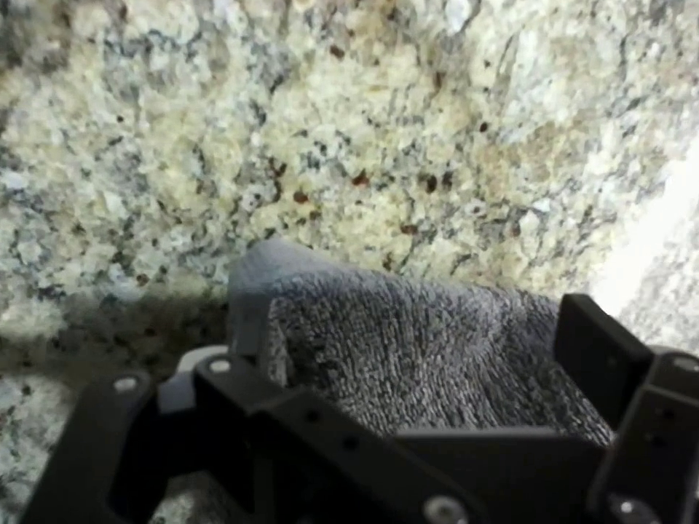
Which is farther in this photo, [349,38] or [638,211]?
[638,211]

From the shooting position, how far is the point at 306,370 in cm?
17.1

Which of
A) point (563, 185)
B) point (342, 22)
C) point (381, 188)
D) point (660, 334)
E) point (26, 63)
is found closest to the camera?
point (26, 63)

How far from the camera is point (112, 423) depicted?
93mm

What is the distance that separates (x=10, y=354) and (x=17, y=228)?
44 mm

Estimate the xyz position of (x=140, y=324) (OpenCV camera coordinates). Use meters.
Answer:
(-0.072, 0.022, 0.181)

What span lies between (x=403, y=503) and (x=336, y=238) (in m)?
0.13

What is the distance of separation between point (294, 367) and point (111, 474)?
0.298 ft

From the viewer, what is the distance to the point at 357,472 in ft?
0.25

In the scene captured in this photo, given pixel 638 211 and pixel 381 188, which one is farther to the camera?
pixel 638 211

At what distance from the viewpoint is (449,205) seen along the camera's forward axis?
0.20 meters

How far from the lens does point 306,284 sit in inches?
6.65

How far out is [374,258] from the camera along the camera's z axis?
0.660 ft

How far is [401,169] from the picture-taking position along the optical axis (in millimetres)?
193

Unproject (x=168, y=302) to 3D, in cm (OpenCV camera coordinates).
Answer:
(-6.3, 1.4, 18.2)

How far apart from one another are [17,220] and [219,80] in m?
0.08

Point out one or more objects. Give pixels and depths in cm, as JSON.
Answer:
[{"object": "grey cloth", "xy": [415, 342], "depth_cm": 18.2}, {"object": "counter", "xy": [175, 146], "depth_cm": 16.6}]

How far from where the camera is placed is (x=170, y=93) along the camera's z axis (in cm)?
16.1
